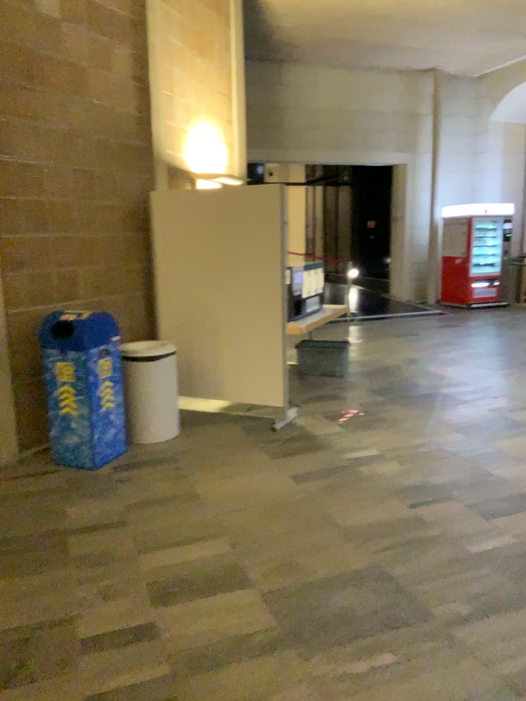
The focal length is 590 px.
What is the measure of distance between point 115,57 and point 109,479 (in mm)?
3269

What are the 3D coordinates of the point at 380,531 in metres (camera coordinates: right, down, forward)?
(0.62, 0.99, 3.07)

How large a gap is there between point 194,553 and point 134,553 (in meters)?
0.30

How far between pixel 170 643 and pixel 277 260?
3094 mm

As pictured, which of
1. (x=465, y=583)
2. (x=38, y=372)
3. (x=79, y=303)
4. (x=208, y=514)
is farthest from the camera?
(x=79, y=303)

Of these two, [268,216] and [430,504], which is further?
[268,216]

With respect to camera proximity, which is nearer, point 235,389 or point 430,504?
point 430,504

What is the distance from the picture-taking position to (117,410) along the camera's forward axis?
413cm

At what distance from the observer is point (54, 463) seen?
400cm

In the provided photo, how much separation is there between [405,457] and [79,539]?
2.21 metres

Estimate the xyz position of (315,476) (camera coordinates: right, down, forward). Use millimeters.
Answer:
(344, 865, 3793)

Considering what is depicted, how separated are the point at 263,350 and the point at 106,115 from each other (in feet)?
7.37

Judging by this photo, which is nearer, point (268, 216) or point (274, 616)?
point (274, 616)

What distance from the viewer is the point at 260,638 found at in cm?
228

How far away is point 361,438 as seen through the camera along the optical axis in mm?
4480

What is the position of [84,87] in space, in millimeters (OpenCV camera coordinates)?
(-1334, -1924, 4418)

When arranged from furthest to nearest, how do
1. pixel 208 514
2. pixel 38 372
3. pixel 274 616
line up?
pixel 38 372 > pixel 208 514 > pixel 274 616

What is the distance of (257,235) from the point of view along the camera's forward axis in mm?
4680

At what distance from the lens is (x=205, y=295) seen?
490cm

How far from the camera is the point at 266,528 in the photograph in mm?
3137

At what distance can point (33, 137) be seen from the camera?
13.3ft

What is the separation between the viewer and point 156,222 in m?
4.93

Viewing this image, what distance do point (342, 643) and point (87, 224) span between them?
3.53 m
